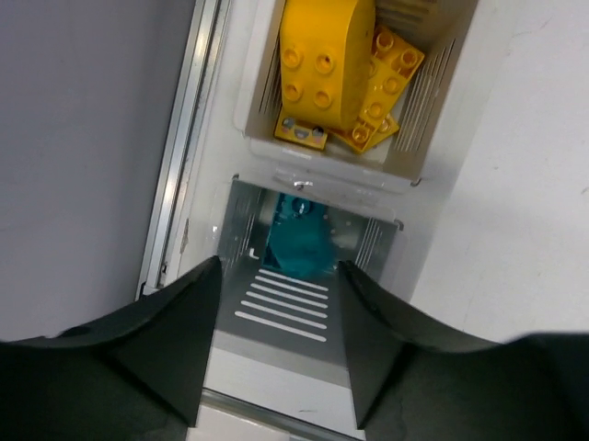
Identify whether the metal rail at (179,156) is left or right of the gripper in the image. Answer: Left.
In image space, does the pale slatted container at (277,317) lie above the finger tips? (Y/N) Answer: N.
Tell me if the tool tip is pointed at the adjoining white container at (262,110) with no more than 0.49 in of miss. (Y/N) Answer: N.
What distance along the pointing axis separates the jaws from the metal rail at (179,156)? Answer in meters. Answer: Approx. 0.165 m.
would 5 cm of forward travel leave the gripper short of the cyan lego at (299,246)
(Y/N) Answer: Y.
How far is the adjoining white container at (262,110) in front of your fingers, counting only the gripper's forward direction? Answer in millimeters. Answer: Approx. 68 mm.
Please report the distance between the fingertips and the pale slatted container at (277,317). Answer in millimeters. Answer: Approx. 60 mm.
